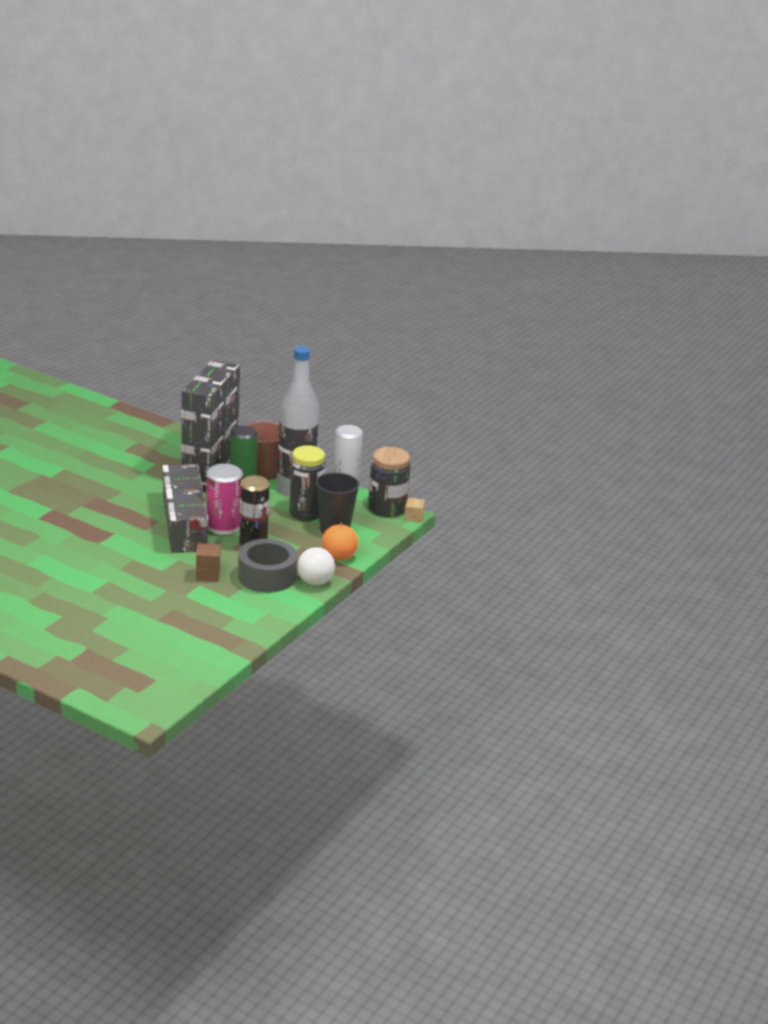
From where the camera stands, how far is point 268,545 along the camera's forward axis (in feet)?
9.07

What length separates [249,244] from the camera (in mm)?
6108

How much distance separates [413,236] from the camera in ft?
20.35

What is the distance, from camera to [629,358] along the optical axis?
538.0 cm

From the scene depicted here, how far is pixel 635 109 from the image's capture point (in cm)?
603.3

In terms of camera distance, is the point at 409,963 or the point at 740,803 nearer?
the point at 409,963

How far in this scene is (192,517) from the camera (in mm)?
2779

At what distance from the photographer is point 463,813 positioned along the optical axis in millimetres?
3233

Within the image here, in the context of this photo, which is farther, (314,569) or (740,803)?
(740,803)

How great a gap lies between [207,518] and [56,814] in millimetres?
794

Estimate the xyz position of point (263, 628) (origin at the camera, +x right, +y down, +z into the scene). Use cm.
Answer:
(-20.6, 19.9, 261.2)

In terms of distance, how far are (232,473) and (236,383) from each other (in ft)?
0.91

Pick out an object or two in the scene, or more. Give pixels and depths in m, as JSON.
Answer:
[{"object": "jar", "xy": [305, 482], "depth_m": 2.885}, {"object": "cup", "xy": [336, 499], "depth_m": 2.836}]

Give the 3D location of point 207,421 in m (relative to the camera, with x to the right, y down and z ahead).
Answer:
(-0.338, -0.173, 2.927)

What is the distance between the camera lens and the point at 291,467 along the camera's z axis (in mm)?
2896

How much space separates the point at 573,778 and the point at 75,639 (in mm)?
1290

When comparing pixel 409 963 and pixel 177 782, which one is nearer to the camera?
pixel 409 963

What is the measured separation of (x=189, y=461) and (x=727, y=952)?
4.611 ft
